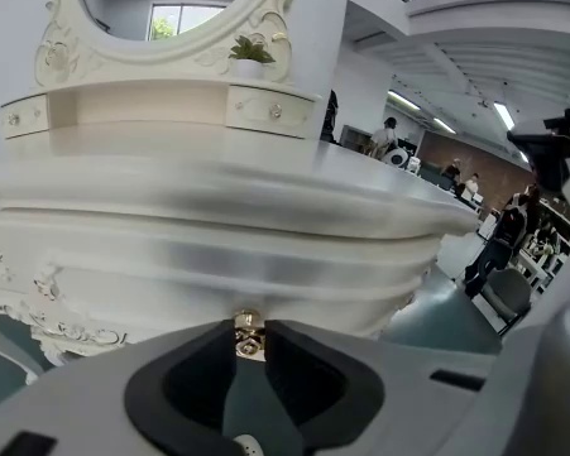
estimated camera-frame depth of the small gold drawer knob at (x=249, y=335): 10.3cm.
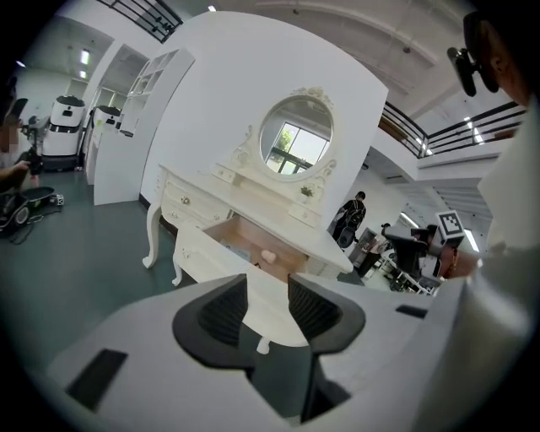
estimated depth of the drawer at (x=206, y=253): 23.9cm.
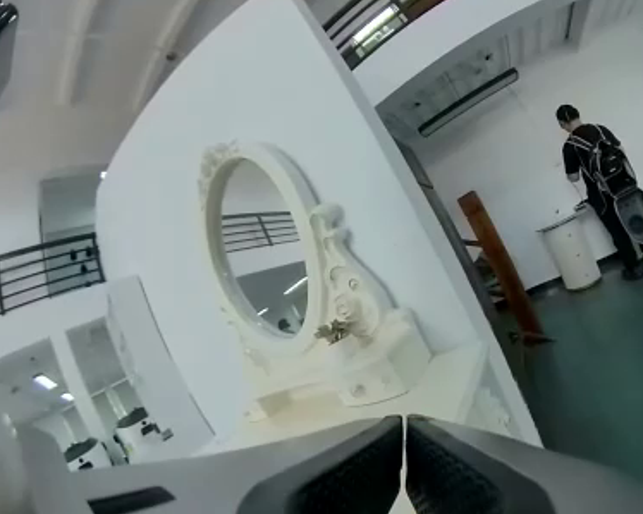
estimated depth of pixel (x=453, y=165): 266.9cm.
